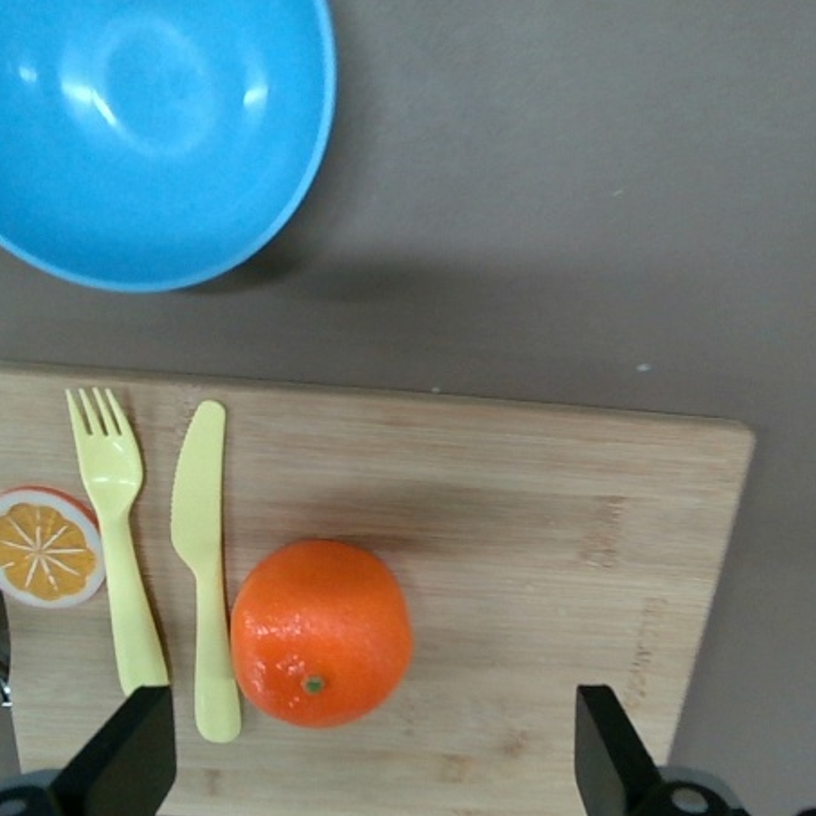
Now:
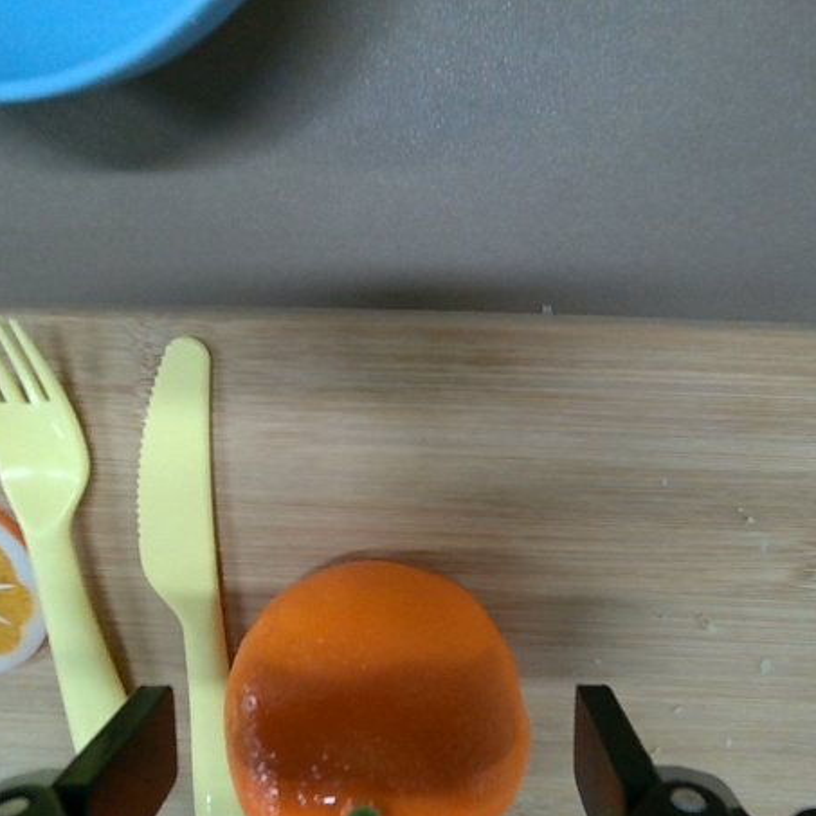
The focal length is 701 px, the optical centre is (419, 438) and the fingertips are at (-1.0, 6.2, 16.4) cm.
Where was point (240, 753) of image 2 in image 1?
[240, 648]
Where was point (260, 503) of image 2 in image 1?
[251, 502]
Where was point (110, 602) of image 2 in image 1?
[147, 562]
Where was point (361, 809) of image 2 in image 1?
[313, 680]
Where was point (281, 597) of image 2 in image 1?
[265, 560]
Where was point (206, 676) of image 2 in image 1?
[210, 610]
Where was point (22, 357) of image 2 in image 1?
[108, 409]
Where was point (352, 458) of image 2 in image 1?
[311, 477]
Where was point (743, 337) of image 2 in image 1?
[547, 416]
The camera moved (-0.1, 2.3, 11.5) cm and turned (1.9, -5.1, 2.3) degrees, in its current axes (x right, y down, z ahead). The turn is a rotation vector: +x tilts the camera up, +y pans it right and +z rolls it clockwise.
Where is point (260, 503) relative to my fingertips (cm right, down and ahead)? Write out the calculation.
Match in image 1: (251, 502)
Lens distortion: small
With the camera's turn undone = (251, 502) rotated by (-1.9, 5.1, -2.3) degrees = (318, 530)
Shift in x = 318 − 260 = 58 px
Pixels from centre = 318 − 419 = -101 px
Depth = (focal length × move right − pixels from centre × move ahead) / shift = (701 × (-0.1) − (-101) × 11.5) / 58 = (-70.1 − (-1161.5)) / 58 = 1091.4 / 58 = 18.8 cm
Right of the camera = (x − centre x) × depth / focal length = (260 − 419) × 18.8 / 701 = -4.3 cm
Down from the camera = (y − centre y) × depth / focal length = (503 − 438) × 18.8 / 701 = 1.7 cm
Offset = (right, down, depth) − fingertips = (-4.3, 1.7, 18.8) − (-1.0, 6.2, 16.4) = (-3.3, -4.5, 2.4) cm
Would closing now pinch that exact spot? no
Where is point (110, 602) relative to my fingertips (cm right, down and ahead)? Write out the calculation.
Match in image 1: (147, 562)
Lens distortion: small
With the camera's turn undone = (147, 562) rotated by (-1.9, 5.1, -2.3) degrees = (221, 591)
Shift in x = 221 − 110 = 111 px
Pixels from centre = 221 − 419 = -198 px
Depth = (focal length × move right − pixels from centre × move ahead) / shift = (701 × (-0.1) − (-198) × 11.5) / 111 = (-70.1 − (-2277)) / 111 = 2206.9 / 111 = 19.9 cm
Right of the camera = (x − centre x) × depth / focal length = (110 − 419) × 19.9 / 701 = -8.8 cm
Down from the camera = (y − centre y) × depth / focal length = (602 − 438) × 19.9 / 701 = 4.7 cm
Offset = (right, down, depth) − fingertips = (-8.8, 4.7, 19.9) − (-1.0, 6.2, 16.4) = (-7.8, -1.5, 3.5) cm
Would closing now pinch that exact spot? no
